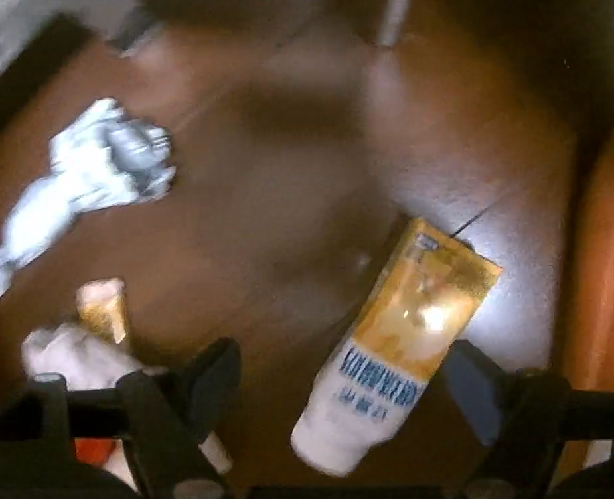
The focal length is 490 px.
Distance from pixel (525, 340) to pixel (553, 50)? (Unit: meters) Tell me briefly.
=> Estimated: 0.157 meters.
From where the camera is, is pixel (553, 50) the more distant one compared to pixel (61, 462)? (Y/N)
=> Y
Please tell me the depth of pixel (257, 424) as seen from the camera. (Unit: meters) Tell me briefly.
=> 0.260 meters.
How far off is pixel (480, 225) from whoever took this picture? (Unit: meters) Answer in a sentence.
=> It's roughly 0.237 meters from the lens.
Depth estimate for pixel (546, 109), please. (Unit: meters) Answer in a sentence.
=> Pixel (546, 109) sits about 0.228 meters away.
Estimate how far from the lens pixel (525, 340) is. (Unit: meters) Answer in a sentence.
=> It's roughly 0.239 meters from the lens.
